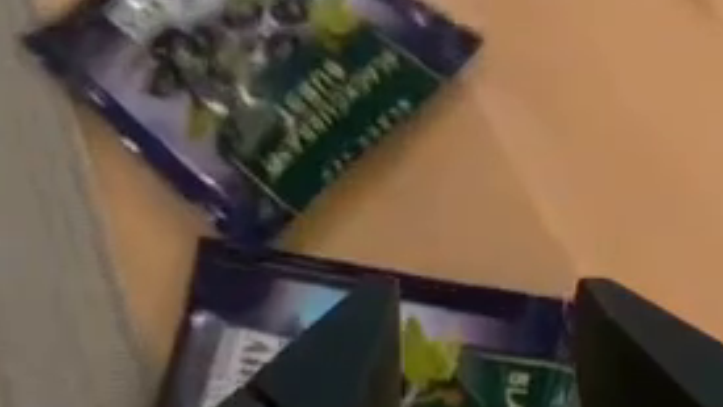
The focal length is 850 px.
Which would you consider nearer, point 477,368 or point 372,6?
point 477,368

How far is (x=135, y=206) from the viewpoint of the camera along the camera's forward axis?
0.571ft

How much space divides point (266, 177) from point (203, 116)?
0.065 ft

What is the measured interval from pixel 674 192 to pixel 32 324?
0.415 feet

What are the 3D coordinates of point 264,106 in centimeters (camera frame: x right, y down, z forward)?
(-2.0, -2.0, 17.8)

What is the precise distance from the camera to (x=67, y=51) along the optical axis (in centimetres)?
18.8

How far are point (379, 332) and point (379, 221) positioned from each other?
0.271ft

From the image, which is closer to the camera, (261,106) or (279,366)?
(279,366)

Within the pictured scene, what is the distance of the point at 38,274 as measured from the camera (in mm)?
170

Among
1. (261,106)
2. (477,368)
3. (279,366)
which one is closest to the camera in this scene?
(279,366)

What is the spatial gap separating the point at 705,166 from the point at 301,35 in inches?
3.50

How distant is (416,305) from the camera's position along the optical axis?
0.532ft

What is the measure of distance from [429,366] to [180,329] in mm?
47

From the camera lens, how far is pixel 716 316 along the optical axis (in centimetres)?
15.7

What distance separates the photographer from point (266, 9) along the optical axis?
0.19 meters

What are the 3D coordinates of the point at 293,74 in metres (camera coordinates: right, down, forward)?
(-0.014, -0.027, 0.181)

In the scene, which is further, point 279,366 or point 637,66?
point 637,66

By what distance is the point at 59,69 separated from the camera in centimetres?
18.7

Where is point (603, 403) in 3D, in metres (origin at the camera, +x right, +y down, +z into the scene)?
(0.027, 0.022, 0.093)

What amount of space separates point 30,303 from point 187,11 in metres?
0.07

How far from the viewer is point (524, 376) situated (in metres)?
0.15

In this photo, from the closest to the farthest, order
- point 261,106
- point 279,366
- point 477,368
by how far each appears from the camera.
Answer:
point 279,366 → point 477,368 → point 261,106

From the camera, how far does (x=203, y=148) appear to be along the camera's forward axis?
0.18 m
